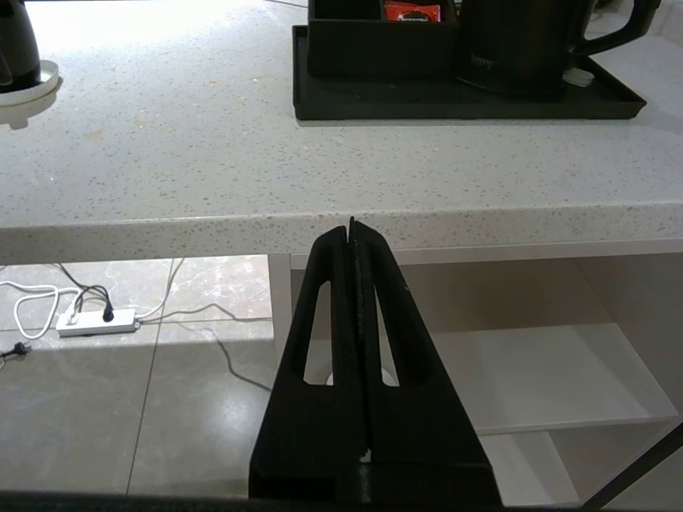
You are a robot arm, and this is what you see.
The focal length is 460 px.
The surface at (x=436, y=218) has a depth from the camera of 35.2 cm.
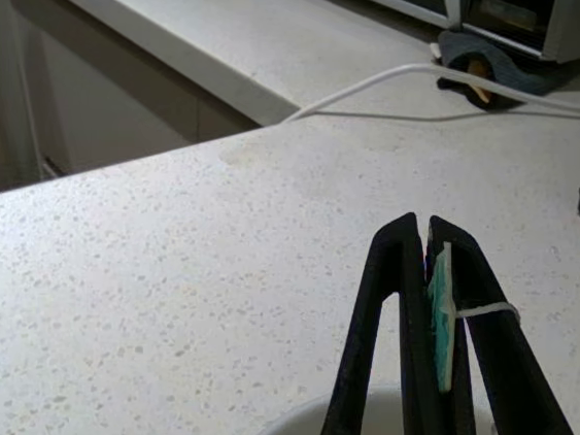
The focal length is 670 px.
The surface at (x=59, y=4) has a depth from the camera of 101.2 cm.
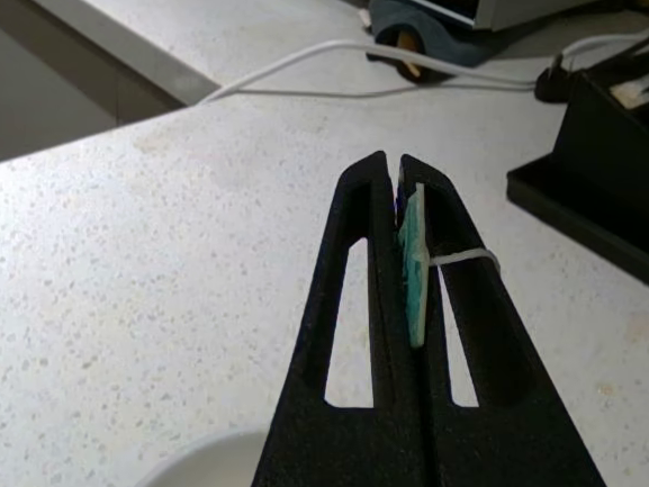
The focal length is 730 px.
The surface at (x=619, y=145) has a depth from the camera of 43.5 cm.
